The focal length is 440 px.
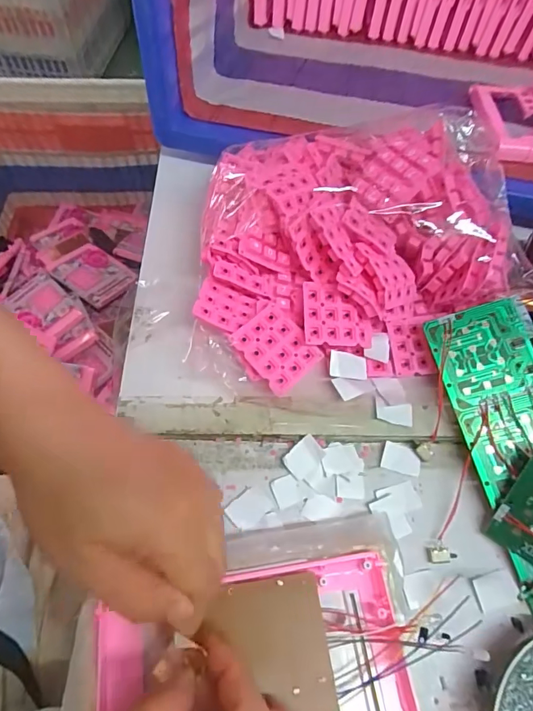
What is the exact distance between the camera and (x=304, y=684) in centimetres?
24.4

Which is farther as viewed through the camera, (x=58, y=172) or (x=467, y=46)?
(x=58, y=172)

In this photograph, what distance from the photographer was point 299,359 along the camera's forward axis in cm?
34.6

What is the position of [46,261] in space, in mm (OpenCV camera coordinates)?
(-505, -217, 1012)

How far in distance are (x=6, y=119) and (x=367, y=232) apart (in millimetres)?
1068

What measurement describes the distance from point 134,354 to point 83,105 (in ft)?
3.021

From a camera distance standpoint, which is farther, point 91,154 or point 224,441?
point 91,154

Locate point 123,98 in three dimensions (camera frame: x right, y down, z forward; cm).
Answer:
(-32.4, -58.3, 98.6)

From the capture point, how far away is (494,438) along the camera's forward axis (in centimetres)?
32.4

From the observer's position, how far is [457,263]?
1.165 ft

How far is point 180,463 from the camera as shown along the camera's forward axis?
0.235 metres

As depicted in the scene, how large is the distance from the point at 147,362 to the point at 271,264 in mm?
128

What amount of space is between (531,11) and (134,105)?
79.7 centimetres

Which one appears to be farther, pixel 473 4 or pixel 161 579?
pixel 473 4

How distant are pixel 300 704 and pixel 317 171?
14.24 inches

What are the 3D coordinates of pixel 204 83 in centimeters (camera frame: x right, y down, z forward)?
(-6.9, -30.2, 48.4)

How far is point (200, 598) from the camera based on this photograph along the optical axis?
0.214 m

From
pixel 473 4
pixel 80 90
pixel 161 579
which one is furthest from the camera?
pixel 80 90

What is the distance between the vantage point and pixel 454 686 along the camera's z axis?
0.278 meters

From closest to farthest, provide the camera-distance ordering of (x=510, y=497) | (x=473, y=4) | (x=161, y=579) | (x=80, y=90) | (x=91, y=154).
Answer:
(x=161, y=579), (x=510, y=497), (x=473, y=4), (x=80, y=90), (x=91, y=154)

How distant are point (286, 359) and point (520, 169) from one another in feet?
1.048

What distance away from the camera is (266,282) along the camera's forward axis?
0.374 metres

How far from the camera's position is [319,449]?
1.095ft
